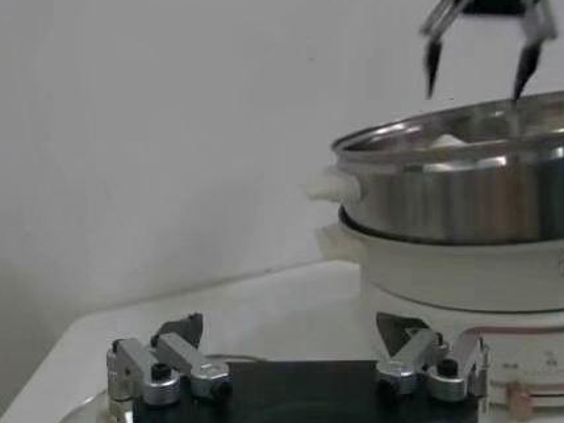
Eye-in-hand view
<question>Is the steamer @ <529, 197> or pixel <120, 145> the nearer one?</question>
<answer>The steamer @ <529, 197>.</answer>
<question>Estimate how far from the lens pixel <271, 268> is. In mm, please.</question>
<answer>730 mm.</answer>
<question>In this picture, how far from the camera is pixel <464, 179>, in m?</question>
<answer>0.299 m.</answer>
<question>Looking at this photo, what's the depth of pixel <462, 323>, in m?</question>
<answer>0.330 m.</answer>
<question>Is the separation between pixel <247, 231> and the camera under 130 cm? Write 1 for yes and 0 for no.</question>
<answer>1</answer>
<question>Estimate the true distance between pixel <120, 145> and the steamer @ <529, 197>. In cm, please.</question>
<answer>56.0 cm.</answer>
